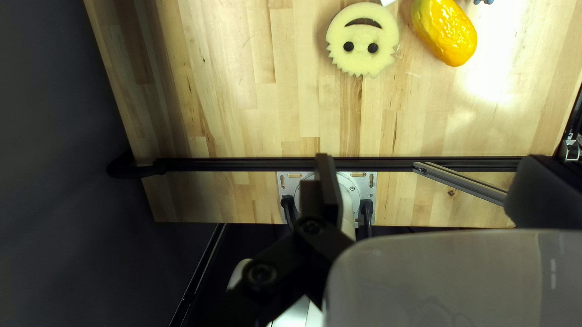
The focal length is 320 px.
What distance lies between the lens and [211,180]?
0.645 m

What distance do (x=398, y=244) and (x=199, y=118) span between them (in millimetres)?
554

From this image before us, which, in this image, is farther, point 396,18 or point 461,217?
point 461,217

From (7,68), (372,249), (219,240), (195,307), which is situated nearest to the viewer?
(372,249)

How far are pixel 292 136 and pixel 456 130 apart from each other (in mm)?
278

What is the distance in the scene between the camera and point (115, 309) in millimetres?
625

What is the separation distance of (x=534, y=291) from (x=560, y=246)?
0.019 meters

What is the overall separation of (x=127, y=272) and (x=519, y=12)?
81.2 centimetres

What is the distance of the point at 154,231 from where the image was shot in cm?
74.6

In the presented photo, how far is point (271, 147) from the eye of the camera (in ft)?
1.954

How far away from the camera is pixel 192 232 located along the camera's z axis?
0.924 m

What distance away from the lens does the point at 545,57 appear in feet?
1.555

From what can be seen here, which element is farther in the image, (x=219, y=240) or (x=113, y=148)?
(x=219, y=240)

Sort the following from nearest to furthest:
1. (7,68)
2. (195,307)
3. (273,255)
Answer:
(273,255), (7,68), (195,307)

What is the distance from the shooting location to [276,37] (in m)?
0.503

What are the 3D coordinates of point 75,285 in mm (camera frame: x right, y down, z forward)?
(-359, 196, 538)

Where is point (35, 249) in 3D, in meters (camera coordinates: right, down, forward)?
(-0.373, 0.121, 0.471)

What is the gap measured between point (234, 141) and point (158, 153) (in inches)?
6.26

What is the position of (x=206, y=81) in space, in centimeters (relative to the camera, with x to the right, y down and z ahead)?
(-14.3, -14.8, 55.0)

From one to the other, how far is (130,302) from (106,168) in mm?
286

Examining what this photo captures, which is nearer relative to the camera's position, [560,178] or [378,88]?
[560,178]

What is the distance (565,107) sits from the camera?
19.85 inches

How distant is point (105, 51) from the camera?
54.5cm
